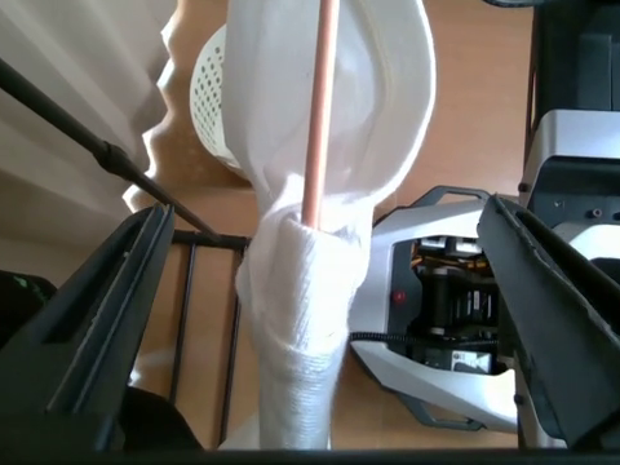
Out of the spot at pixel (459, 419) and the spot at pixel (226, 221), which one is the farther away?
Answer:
spot at pixel (226, 221)
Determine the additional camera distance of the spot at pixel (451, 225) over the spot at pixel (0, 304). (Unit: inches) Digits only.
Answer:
23.5
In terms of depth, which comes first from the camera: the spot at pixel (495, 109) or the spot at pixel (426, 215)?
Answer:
spot at pixel (426, 215)
